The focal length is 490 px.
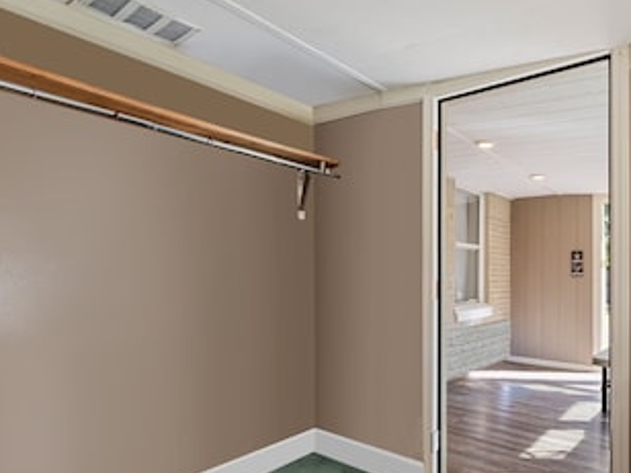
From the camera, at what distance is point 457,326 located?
17.8ft

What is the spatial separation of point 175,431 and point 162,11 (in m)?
1.91

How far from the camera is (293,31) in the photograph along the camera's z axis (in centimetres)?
223

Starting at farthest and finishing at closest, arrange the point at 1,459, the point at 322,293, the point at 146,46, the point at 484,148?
the point at 484,148
the point at 322,293
the point at 146,46
the point at 1,459

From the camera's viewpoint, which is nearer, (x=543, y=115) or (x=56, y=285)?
(x=56, y=285)

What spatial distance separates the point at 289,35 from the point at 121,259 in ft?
4.15

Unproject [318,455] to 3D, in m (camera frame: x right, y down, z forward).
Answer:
(0.03, 1.45, 3.06)

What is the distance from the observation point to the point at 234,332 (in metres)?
2.74

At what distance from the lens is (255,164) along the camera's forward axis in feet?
9.50

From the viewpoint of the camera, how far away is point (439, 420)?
267cm

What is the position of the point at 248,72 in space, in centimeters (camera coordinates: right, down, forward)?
(-33, -85, 272)

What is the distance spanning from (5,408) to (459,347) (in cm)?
464

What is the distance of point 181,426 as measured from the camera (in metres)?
2.46

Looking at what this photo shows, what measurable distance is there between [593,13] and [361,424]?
241cm

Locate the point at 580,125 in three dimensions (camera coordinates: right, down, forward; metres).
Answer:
(1.97, -0.79, 3.52)

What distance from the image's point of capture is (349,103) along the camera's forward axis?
308 cm

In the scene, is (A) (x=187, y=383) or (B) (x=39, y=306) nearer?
(B) (x=39, y=306)

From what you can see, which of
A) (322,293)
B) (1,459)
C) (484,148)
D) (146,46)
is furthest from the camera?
(484,148)

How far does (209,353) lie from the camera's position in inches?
103

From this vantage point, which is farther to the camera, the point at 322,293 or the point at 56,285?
the point at 322,293

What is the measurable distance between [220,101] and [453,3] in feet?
4.38

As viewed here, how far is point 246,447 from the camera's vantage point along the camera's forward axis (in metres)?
2.74

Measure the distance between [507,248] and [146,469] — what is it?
584 cm
